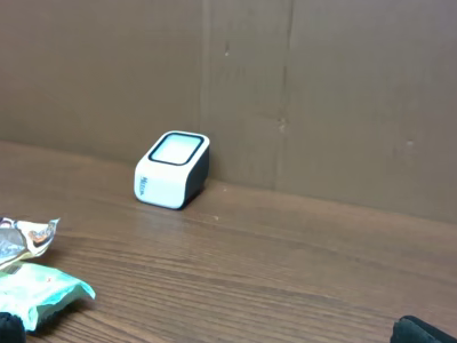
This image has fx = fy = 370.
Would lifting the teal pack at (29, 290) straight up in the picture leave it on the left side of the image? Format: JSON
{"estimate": "yes"}
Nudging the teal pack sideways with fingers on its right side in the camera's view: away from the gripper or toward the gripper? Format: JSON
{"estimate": "away from the gripper"}
